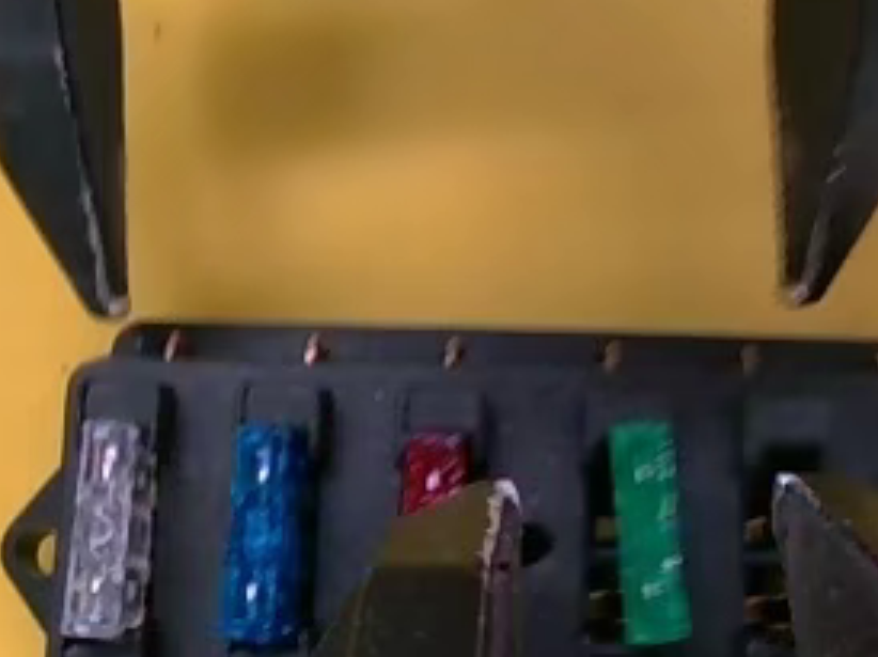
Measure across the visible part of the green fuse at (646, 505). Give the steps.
Actual size ≈ 2.1 cm
Opposite edges: (640, 420), (657, 641)
Size in the image = √((657 - 640)² + (641 - 420)²) = 222 px
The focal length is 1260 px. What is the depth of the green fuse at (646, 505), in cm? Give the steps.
Depth = focal length × actual size / size in the image = 1260 × 2.1 / 222 = 11.9 cm
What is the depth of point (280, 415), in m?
0.12
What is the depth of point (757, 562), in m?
0.12
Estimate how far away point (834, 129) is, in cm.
12.3
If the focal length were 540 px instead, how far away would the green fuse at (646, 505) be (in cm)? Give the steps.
Depth = focal length × actual size / size in the image = 540 × 2.1 / 222 = 5.1 cm
